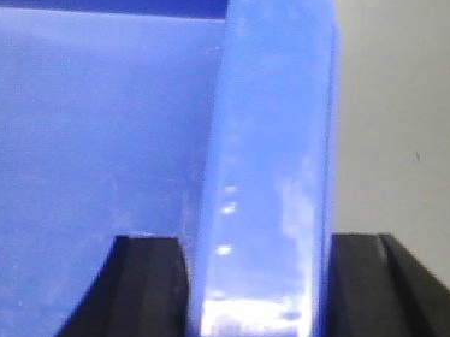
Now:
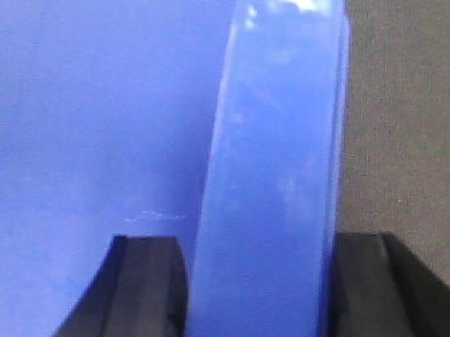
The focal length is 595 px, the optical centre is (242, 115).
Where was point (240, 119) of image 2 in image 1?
moved
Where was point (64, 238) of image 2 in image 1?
[64, 291]
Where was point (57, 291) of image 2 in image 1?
out of view
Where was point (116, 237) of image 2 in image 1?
on the gripper
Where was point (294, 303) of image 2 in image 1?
moved
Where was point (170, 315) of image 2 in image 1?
on the gripper
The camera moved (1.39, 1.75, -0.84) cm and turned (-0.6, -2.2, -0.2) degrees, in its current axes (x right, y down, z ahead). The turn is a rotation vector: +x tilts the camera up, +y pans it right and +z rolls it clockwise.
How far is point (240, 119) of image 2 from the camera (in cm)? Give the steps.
In image 1: it moved, so can't triangulate
Depth by eye ~ 10.6 cm
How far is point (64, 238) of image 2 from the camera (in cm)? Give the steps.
In image 1: (64, 291)
Lens distortion: small
Corrected for the turn = (64, 291) rotated by (0.6, 2.2, 0.2) degrees = (89, 282)
Disparity in y = 282 - 238 = 44 px
Pixels from centre = 282 - 115 = 167 px
Depth = (focal length * move down - pixels from centre * move ahead) / disparity = (595 * 1.75 - 167 * (-0.84)) / 44 = (1041.25 - (-140.28)) / 44 = 1181.53 / 44 = 26.9 cm
